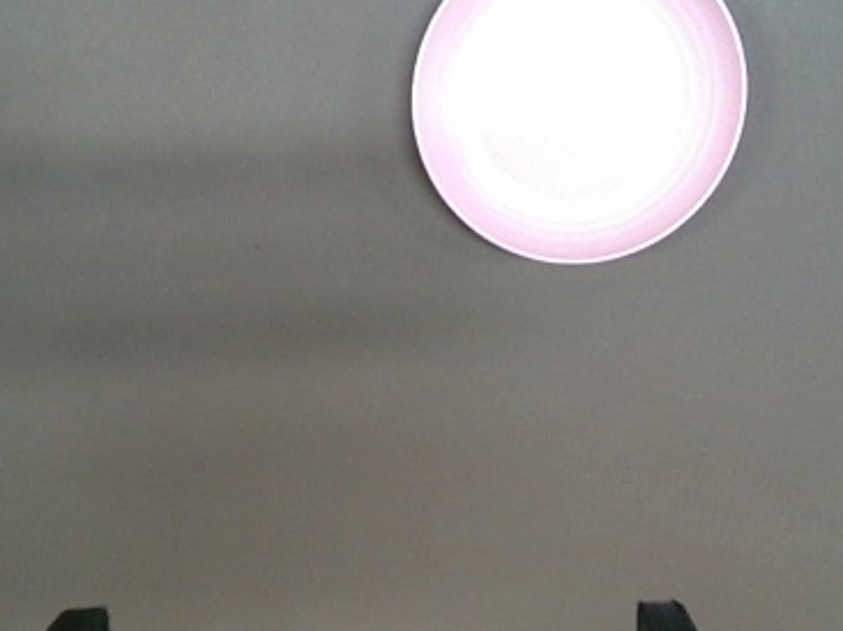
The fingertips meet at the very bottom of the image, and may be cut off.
### Distance from the end of the fingers to the pink plate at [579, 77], please. (in cm) Answer in JSON.
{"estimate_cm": 43.4}

